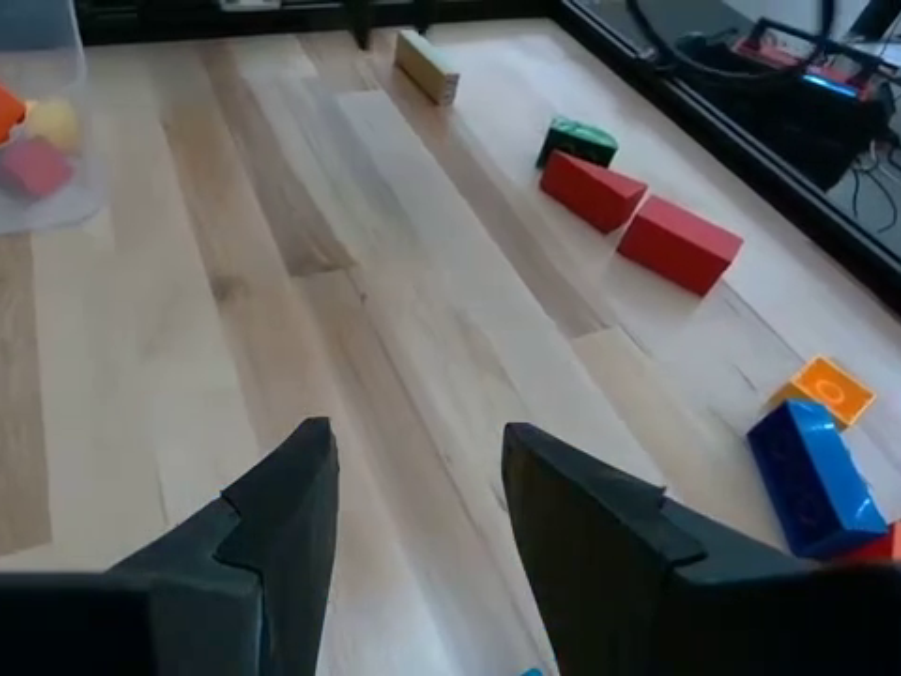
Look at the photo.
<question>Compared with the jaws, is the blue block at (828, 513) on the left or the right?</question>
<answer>It's right for the blue block at (828, 513).</answer>
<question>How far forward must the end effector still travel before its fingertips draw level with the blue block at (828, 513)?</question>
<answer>Close to 11.6 centimetres.</answer>
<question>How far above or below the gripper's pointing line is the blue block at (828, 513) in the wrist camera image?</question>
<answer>Go 10.1 centimetres down.</answer>
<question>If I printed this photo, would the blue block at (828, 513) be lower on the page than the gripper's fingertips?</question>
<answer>Yes.</answer>
